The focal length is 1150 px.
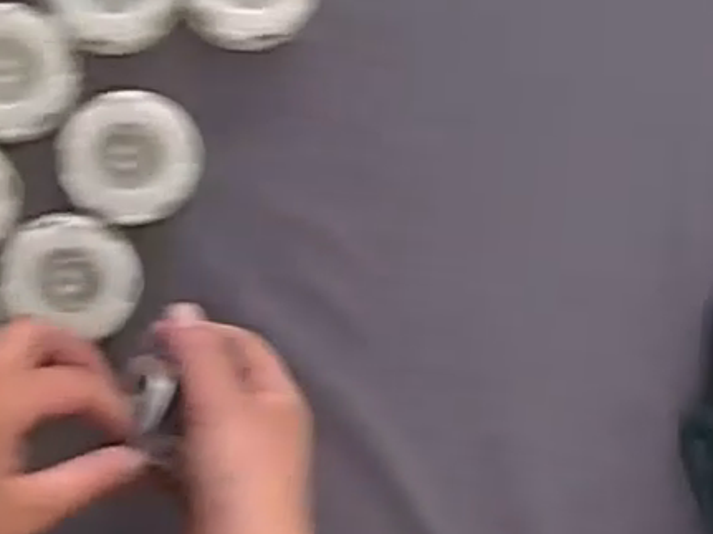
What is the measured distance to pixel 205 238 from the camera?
59.3 cm

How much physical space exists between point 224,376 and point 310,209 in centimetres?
15.8

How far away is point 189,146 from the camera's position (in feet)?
1.91

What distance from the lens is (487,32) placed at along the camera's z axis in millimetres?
592

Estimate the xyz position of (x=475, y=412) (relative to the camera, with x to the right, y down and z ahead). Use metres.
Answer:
(0.062, 0.076, 0.613)

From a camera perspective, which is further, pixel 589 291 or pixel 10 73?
pixel 589 291

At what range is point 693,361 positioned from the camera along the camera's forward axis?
0.64 meters

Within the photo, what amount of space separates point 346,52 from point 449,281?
13.0 cm

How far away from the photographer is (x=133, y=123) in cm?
56.6

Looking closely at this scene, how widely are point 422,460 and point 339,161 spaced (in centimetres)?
16.1

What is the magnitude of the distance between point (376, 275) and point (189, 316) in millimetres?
145

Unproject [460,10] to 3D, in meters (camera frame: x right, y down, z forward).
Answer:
(0.053, -0.131, 0.589)

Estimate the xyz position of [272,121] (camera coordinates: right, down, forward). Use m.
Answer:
(-0.043, -0.075, 0.591)

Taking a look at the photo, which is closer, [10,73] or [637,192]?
[10,73]

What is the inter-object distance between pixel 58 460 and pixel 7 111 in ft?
0.68

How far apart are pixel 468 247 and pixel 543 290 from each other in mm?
48

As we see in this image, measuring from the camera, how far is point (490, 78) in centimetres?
59.4

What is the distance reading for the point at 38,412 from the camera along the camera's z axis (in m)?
0.43

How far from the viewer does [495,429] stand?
61.6 cm

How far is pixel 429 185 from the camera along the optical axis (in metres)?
0.60
